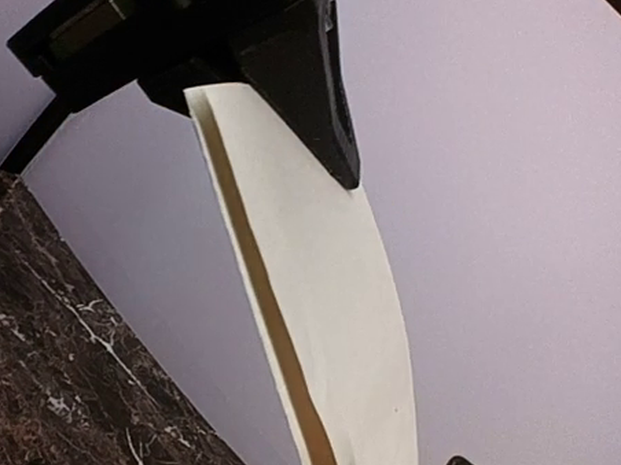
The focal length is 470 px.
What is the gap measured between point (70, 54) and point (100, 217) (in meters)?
0.67

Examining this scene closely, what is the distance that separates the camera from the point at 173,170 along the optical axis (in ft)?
2.28

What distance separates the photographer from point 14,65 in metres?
0.56

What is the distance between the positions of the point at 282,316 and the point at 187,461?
51.5 cm

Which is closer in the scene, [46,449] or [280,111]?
[280,111]

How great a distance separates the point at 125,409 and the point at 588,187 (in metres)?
0.71

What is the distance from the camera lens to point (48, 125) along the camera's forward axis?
0.71 metres

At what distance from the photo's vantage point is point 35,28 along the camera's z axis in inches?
3.55

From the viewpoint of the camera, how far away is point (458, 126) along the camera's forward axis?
0.66m

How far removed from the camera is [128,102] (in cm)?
71.1

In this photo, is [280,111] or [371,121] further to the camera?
[371,121]

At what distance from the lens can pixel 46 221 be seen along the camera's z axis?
65.9 centimetres

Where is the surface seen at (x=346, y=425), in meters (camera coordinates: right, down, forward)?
(0.010, 0.048, 0.110)

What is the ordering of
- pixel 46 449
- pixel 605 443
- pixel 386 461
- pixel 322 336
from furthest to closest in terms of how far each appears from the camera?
pixel 605 443 → pixel 46 449 → pixel 386 461 → pixel 322 336

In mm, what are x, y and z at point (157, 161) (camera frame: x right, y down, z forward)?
(-236, -113, 698)

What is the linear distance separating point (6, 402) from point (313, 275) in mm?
387

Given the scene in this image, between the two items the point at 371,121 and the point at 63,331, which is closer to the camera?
the point at 63,331

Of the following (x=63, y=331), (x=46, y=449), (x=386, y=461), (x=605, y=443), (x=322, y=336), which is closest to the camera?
(x=322, y=336)

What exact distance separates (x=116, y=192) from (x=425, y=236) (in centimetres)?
47.7

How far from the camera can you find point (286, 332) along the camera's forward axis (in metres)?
0.10

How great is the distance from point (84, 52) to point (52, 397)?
429mm

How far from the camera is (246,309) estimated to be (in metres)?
0.67

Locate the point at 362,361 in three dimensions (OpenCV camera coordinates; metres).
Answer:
(0.015, 0.037, 0.131)
